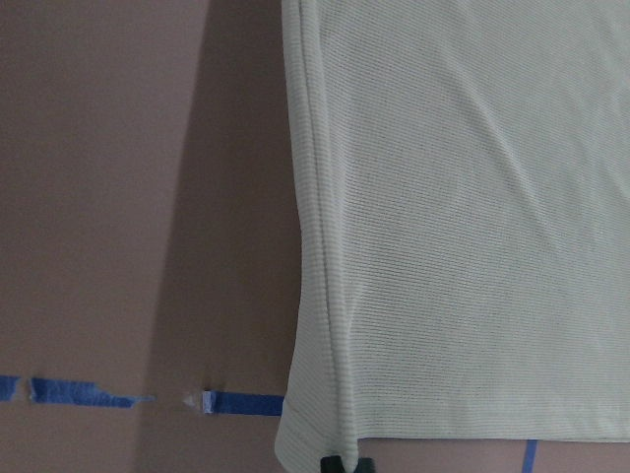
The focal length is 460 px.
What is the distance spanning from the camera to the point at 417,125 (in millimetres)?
261

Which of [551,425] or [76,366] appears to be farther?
[551,425]

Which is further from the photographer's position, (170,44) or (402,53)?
(402,53)

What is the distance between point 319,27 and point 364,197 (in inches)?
3.56

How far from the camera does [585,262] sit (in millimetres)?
318

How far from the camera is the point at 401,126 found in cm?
25.7

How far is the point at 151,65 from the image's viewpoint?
0.661 feet

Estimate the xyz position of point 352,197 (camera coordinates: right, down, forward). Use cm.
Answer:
(2.0, -2.2, 24.5)

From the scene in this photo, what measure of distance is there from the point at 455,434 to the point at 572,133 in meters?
0.211

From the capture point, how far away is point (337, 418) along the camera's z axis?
0.497 ft

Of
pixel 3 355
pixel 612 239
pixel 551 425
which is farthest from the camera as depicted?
pixel 612 239

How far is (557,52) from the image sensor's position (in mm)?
301

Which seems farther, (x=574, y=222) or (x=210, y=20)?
(x=574, y=222)

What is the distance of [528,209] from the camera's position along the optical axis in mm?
294

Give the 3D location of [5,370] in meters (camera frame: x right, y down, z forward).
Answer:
(-0.124, 0.052, 0.182)

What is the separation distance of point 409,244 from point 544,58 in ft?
0.519

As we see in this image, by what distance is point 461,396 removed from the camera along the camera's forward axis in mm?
274

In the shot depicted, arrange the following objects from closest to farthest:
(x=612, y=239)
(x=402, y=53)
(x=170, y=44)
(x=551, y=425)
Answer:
(x=170, y=44) < (x=402, y=53) < (x=551, y=425) < (x=612, y=239)

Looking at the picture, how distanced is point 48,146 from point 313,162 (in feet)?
0.357

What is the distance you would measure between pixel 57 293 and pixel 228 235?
0.247 ft

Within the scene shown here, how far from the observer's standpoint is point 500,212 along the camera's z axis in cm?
28.5

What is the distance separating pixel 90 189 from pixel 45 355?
7.0 centimetres

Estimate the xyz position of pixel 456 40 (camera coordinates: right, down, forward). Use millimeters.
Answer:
(83, -117, 270)
